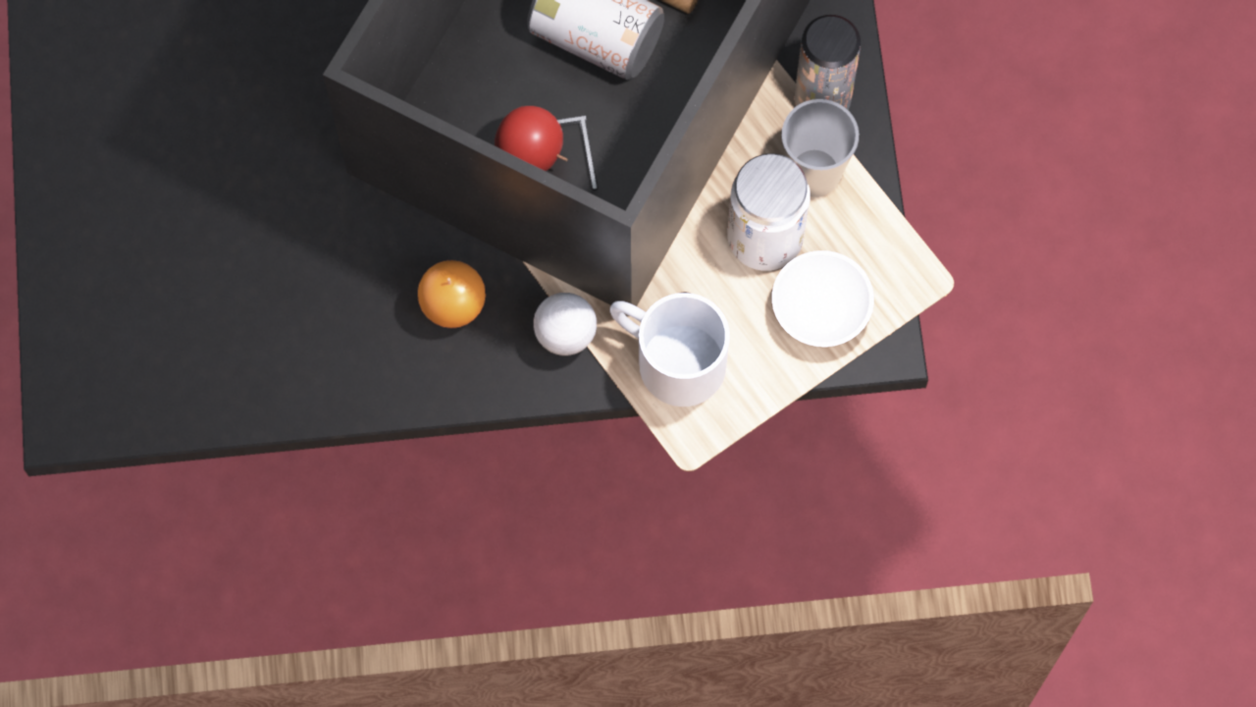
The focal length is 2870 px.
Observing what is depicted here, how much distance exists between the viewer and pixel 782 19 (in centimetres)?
263.7

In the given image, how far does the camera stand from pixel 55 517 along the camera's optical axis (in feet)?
10.786

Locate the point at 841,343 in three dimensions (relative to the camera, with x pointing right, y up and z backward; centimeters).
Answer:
(19.2, 0.9, -258.7)

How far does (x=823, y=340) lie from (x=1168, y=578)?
827 millimetres

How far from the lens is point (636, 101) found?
269.5cm

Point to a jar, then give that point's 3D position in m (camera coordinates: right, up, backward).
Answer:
(767,212), at (0.123, 0.124, -2.529)

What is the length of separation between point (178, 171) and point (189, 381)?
20.8cm

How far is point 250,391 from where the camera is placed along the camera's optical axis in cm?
261.0

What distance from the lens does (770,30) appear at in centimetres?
260.8

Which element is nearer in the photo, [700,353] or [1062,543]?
[700,353]

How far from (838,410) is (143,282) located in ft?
3.209

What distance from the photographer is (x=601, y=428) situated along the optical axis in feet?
10.892

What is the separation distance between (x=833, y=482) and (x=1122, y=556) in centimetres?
33.8

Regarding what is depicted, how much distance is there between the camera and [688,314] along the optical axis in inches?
102.05

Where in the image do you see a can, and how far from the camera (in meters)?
(827, 61), 2.564 meters

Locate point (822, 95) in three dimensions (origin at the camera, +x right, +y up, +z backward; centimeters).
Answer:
(17.8, 23.5, -262.4)

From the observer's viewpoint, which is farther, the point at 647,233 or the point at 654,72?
the point at 654,72

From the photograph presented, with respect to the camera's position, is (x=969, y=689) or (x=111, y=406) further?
(x=111, y=406)

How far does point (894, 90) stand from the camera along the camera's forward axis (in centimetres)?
345.7
